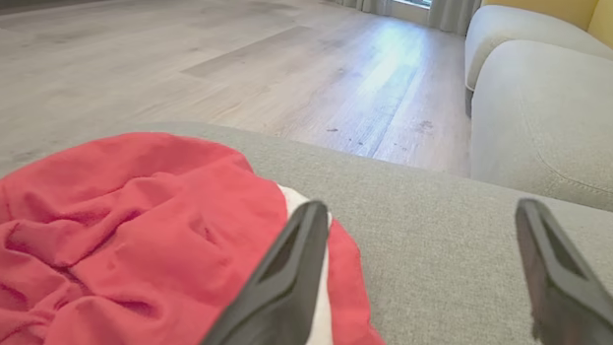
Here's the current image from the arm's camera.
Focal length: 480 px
[INFO] straight-line distance the surface at x=172, y=251 to the surface at x=55, y=36: 1.87 m
[INFO] straight-line distance the surface at x=66, y=100 to the surface at x=450, y=288: 1.35 m
[INFO] straight-line distance the surface at x=308, y=178 to the surface at x=99, y=78: 1.36 m
[INFO] the surface at x=55, y=36 camera distance: 1.86 m
[INFO] estimated depth of the surface at x=172, y=251: 0.24 m
[INFO] depth of the surface at x=185, y=25: 2.30 m
[INFO] depth at the surface at x=308, y=178: 0.39 m
